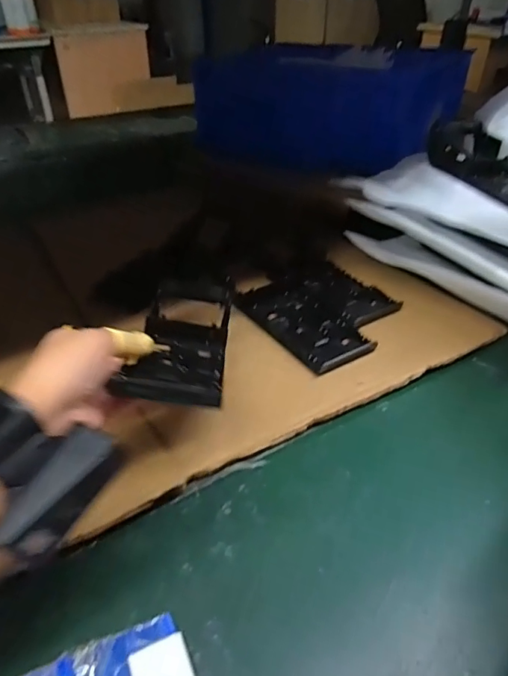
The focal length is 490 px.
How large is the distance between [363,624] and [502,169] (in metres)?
0.536

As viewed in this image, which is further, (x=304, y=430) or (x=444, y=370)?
(x=444, y=370)

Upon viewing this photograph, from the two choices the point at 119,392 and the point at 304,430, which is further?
the point at 304,430

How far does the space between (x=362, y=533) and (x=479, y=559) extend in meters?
0.077

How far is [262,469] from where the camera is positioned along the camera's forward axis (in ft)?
1.288

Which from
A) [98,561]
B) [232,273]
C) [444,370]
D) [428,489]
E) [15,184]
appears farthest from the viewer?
[15,184]

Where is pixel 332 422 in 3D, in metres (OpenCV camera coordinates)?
(0.068, 0.074, 0.430)

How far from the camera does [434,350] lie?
1.622ft

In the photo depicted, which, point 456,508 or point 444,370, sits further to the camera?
point 444,370

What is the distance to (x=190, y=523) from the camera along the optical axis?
35.6 centimetres

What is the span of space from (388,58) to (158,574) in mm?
914

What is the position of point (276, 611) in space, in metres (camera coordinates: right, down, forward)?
(0.014, 0.174, 0.312)

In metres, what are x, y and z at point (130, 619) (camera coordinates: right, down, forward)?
(-0.077, 0.176, 0.307)

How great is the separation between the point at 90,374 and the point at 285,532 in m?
0.176

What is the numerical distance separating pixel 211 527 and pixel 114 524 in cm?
6.8

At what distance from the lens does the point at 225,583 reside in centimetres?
32.4

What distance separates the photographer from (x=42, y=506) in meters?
0.240

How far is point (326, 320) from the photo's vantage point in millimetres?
532

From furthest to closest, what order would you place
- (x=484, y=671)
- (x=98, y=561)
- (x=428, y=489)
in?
1. (x=428, y=489)
2. (x=98, y=561)
3. (x=484, y=671)

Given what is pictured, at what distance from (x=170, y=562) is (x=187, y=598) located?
0.028 meters

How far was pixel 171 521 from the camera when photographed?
1.168 feet

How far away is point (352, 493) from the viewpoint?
374mm

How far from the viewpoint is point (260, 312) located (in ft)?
1.802
